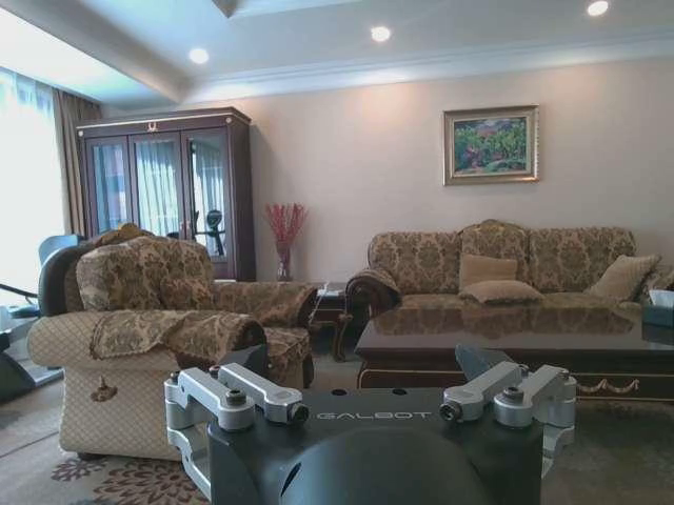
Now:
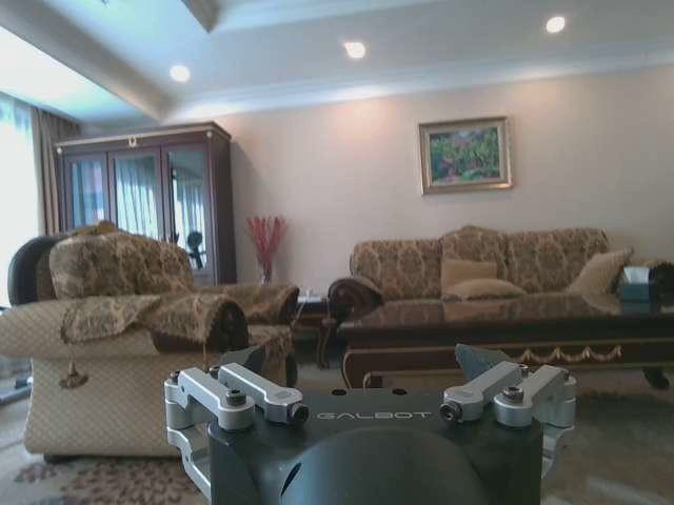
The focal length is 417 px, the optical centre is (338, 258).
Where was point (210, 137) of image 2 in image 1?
[229, 122]
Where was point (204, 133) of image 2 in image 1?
[224, 118]
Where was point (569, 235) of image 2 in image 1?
[594, 234]
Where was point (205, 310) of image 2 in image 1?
[227, 334]
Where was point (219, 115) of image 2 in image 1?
[239, 98]
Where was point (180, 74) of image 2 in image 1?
[199, 56]
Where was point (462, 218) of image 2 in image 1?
[484, 211]
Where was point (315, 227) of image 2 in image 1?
[334, 215]
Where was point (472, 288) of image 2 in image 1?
[490, 290]
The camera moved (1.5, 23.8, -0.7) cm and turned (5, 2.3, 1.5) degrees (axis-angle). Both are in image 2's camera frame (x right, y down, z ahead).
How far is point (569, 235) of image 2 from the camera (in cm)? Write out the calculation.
Match in image 1: (594, 234)
Lens distortion: small
Without the rotation = (594, 234) rotated by (-5, -2.3, -1.5) degrees = (571, 264)
Disparity in y = 264 - 235 = 29 px
Pixels from centre = 264 - 258 = 6 px
Depth = (focal length * move down - pixels from centre * move ahead) / disparity = (417 * 23.8 - 6 * (-0.7)) / 29 = (9924.6 - (-4.2)) / 29 = 9928.8 / 29 = 342.4 cm
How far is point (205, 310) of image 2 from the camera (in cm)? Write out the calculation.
Match in image 1: (227, 334)
Lens distortion: small
Without the rotation = (227, 334) rotated by (-5, -2.3, -1.5) degrees = (209, 377)
Disparity in y = 377 - 310 = 67 px
Pixels from centre = 377 - 258 = 119 px
Depth = (focal length * move down - pixels from centre * move ahead) / disparity = (417 * 23.8 - 119 * (-0.7)) / 67 = (9924.6 - (-83.3)) / 67 = 10007.9 / 67 = 149.4 cm
